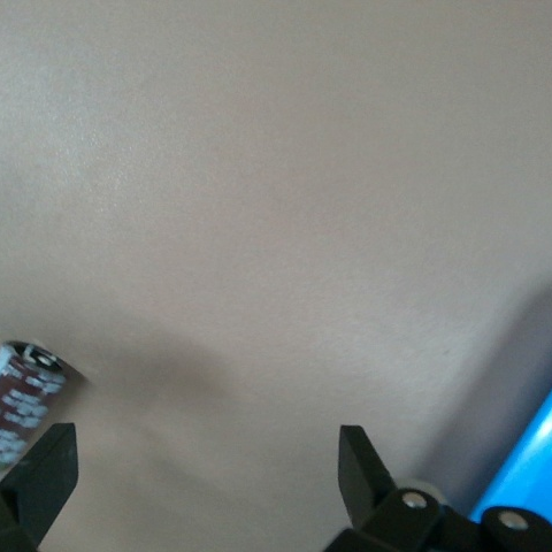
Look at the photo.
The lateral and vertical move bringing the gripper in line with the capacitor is 0.079 metres to the left and 0.012 metres up.
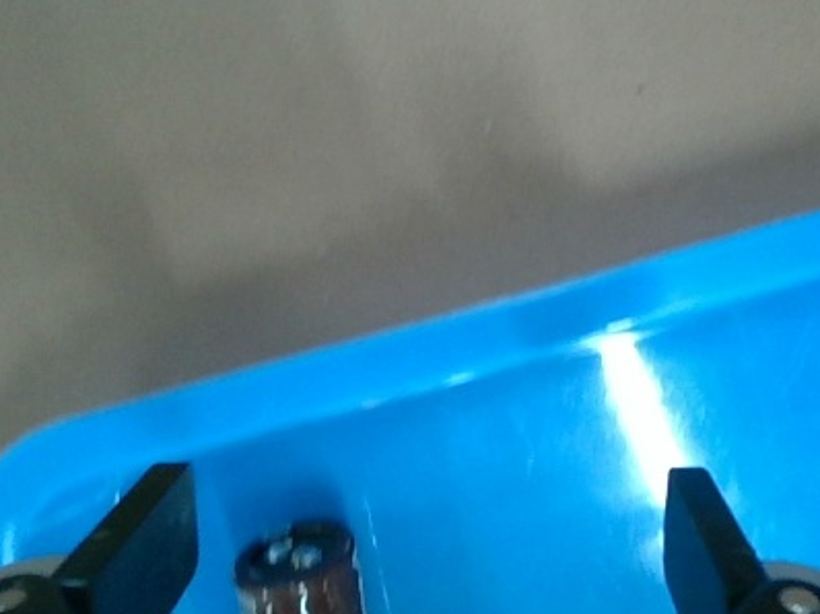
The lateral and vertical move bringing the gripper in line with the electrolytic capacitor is 0.032 metres to the left and 0.025 metres down.
